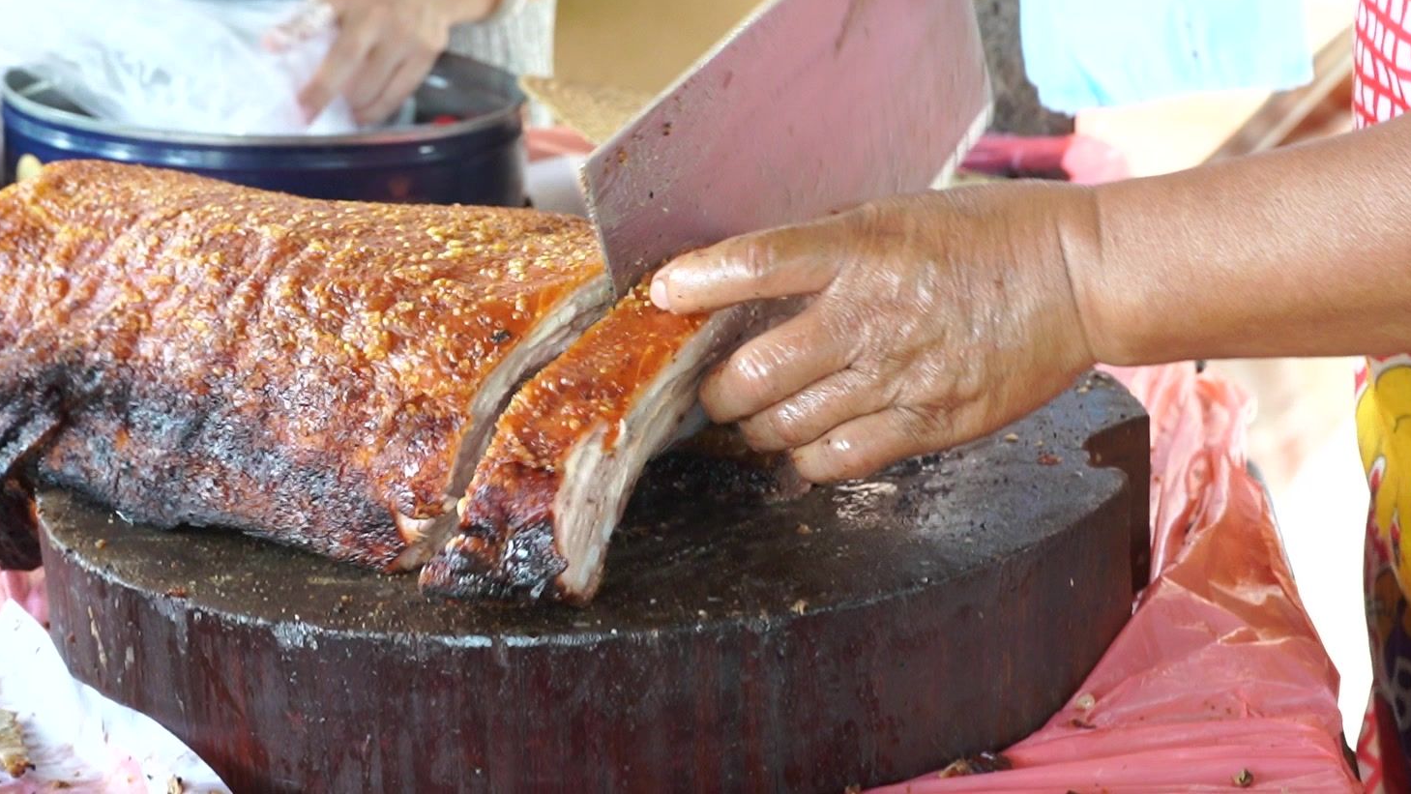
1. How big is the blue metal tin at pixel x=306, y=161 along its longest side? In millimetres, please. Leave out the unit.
274
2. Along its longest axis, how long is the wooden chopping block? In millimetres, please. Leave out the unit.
408
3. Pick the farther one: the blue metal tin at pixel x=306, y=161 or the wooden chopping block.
blue metal tin
